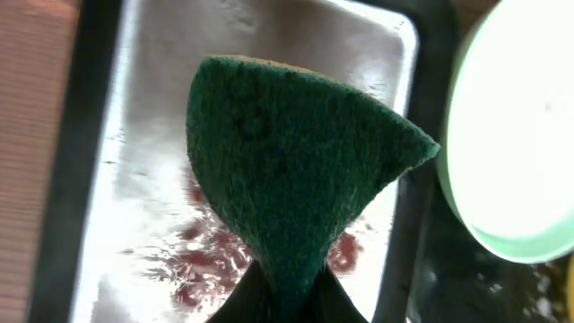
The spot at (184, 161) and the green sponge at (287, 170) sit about 110 mm from each other.
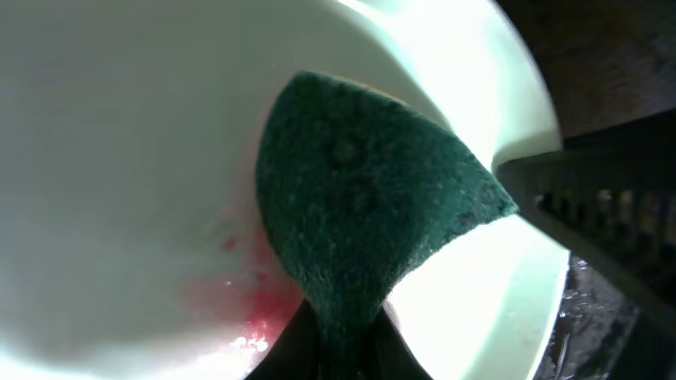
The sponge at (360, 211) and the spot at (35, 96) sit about 76 mm from each other.
